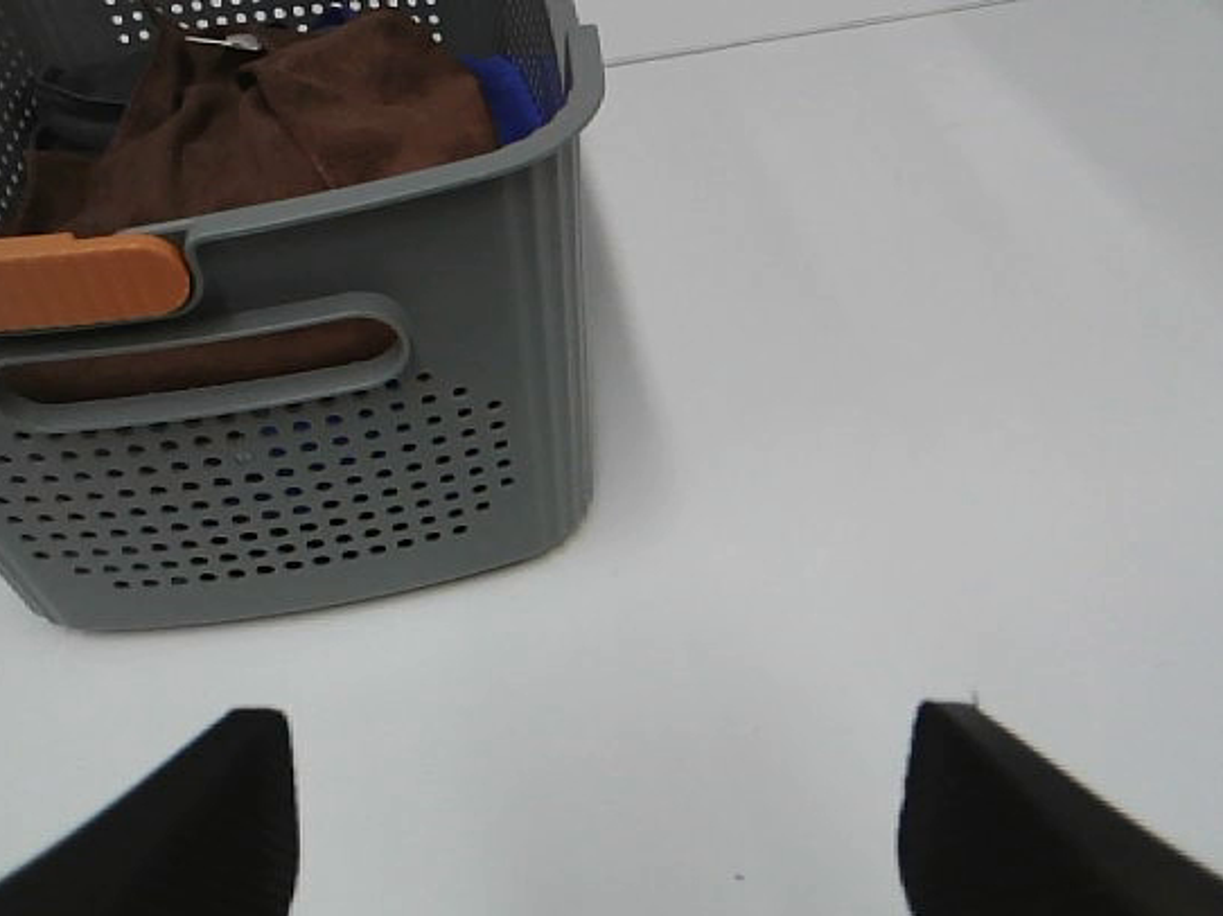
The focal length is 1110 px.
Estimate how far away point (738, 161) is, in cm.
63.0
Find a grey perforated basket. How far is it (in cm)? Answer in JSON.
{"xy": [265, 499], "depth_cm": 37.8}
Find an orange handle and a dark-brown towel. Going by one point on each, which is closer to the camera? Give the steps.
Orange handle: at (28, 285), depth ~ 28.6 cm
Dark-brown towel: at (265, 116), depth ~ 45.9 cm
Comparison: 28.6 < 45.9
Closer to the camera: orange handle
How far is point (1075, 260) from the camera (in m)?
0.560
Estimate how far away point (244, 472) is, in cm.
36.5
